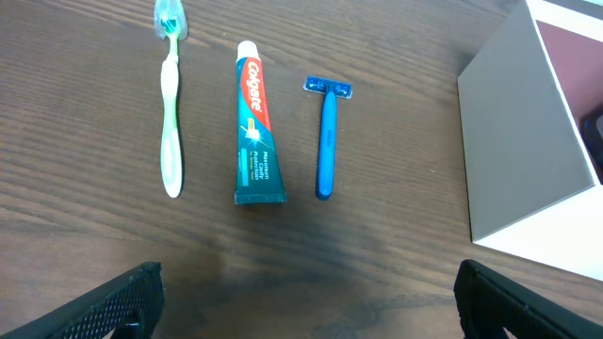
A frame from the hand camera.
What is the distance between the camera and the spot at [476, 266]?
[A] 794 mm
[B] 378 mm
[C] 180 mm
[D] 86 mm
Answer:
D
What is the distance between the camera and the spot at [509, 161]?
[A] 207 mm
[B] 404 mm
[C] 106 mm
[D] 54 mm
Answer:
A
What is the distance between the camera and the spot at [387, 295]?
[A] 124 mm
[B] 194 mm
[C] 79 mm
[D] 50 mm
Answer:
B
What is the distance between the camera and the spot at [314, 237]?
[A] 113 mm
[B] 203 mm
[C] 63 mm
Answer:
B
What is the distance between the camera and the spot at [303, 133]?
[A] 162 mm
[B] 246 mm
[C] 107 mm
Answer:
B
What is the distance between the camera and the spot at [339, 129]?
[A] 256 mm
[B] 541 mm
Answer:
A
